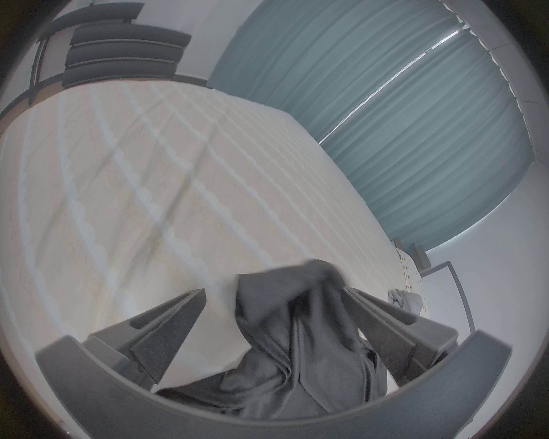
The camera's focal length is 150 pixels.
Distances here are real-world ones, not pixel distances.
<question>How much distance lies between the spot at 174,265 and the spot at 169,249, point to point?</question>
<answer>About 0.017 meters</answer>
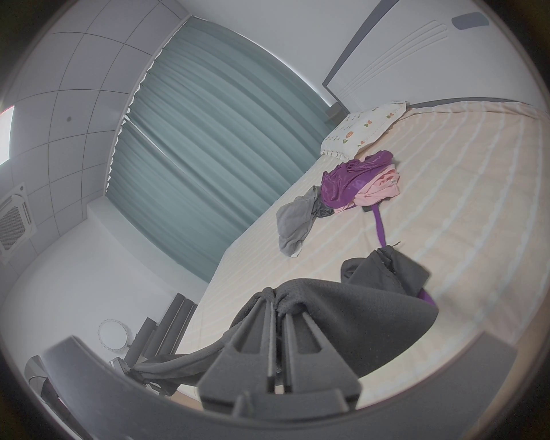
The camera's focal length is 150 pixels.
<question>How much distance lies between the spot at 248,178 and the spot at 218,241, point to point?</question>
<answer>About 1.052 meters</answer>
